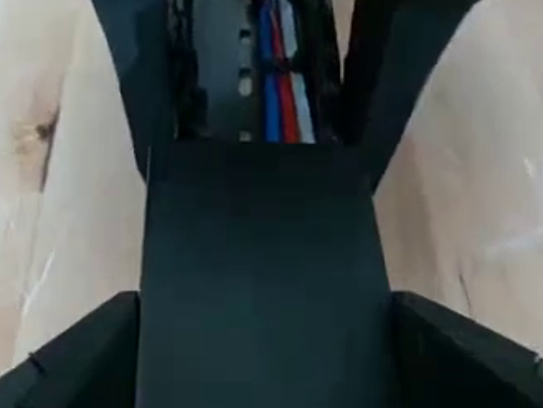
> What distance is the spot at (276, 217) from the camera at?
11.3cm
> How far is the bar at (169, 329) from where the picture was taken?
9.4cm
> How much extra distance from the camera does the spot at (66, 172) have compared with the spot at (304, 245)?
7.6cm
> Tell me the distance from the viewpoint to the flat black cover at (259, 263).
10.5cm
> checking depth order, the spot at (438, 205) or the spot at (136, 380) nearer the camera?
the spot at (136, 380)
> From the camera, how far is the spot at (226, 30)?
14.9cm
